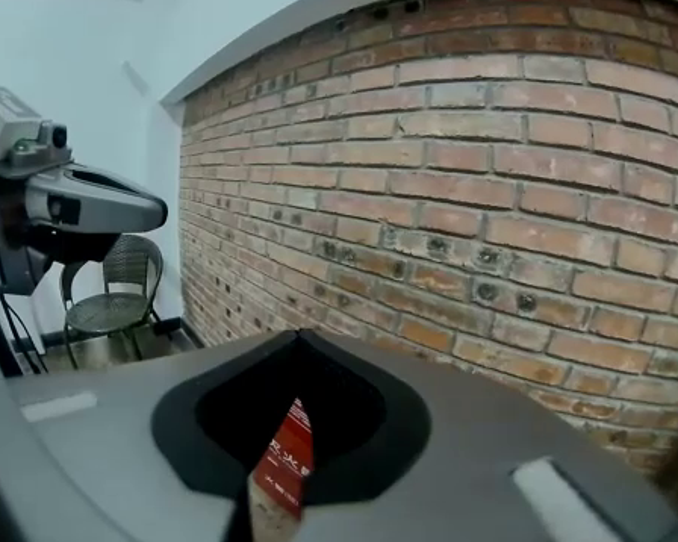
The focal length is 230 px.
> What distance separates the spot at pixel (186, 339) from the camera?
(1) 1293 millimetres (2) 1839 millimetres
(1)
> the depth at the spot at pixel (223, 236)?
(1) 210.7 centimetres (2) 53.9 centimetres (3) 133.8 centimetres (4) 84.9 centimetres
(4)
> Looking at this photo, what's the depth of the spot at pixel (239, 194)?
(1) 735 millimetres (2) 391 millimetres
(1)
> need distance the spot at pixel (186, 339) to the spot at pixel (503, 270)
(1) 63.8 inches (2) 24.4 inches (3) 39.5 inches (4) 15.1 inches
(1)
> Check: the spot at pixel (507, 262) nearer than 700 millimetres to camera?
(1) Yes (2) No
(1)
